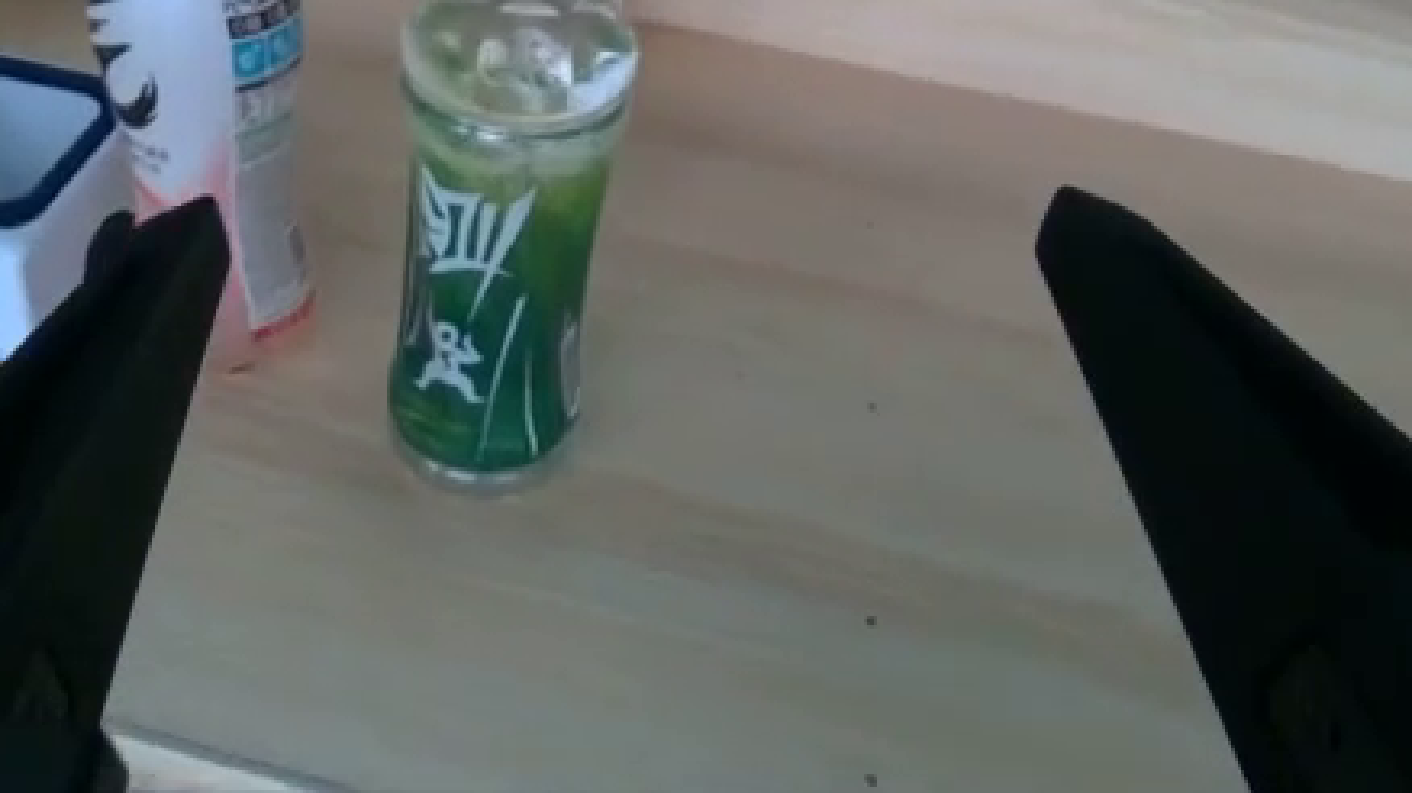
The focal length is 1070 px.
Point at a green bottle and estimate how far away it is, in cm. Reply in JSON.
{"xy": [501, 175], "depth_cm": 29.0}
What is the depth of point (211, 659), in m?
0.329
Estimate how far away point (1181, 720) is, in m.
0.351
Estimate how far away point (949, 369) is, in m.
0.465
